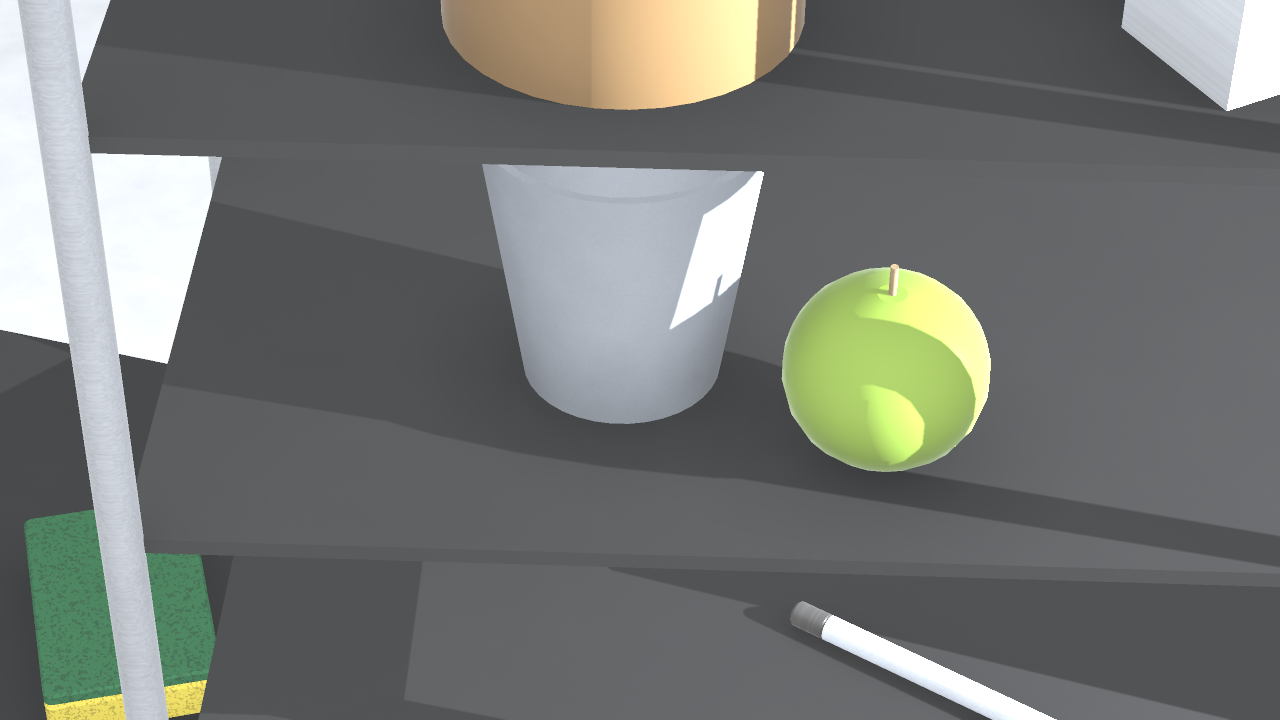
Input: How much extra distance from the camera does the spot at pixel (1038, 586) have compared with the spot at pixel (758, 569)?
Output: The gap is 20.1 centimetres.
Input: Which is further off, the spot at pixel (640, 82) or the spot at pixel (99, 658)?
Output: I think the spot at pixel (99, 658).
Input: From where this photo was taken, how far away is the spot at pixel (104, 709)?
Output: It's 116.4 centimetres away.
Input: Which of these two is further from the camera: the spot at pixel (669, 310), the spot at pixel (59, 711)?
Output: It's the spot at pixel (59, 711).
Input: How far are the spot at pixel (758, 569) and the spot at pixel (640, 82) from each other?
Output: It comes to 16.5 centimetres.
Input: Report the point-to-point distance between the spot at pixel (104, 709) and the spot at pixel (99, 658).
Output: I'd say 2.2 centimetres.
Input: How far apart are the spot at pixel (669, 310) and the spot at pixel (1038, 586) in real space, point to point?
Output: It's about 25.6 centimetres.
